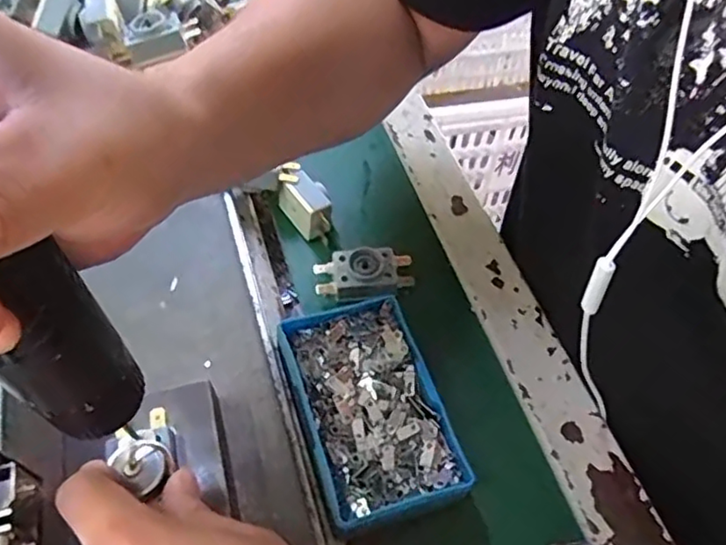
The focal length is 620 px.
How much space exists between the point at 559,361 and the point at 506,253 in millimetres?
78

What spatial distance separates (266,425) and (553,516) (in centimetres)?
15.2

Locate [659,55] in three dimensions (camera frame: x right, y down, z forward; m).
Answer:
(0.118, -0.086, 0.247)

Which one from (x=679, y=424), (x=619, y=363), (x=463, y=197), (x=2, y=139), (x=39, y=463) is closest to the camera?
(x=2, y=139)

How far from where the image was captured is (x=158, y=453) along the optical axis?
257 mm

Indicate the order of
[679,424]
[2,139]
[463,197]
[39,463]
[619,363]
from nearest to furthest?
[2,139] → [39,463] → [679,424] → [619,363] → [463,197]

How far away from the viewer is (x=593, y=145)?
0.30 metres

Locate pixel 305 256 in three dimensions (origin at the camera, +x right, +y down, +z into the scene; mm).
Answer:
(-37, -11, 408)

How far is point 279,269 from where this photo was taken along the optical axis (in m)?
0.41

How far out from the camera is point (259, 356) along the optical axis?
0.33 meters

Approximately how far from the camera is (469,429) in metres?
0.35

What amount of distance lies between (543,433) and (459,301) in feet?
0.30

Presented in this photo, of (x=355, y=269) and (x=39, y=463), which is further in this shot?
(x=355, y=269)

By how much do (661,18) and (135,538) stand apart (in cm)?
26.0

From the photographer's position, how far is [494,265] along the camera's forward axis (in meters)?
0.40

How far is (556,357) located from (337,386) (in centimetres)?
12.9

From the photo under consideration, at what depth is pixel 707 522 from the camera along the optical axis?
0.938 feet

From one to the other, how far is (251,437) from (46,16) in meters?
0.30

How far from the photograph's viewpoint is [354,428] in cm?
32.8

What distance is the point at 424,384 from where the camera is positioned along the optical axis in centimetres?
33.1

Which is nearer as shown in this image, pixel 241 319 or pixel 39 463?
pixel 39 463

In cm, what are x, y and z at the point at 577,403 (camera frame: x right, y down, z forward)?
(11.9, 7.3, 34.7)

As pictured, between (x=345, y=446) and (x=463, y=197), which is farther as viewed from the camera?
(x=463, y=197)
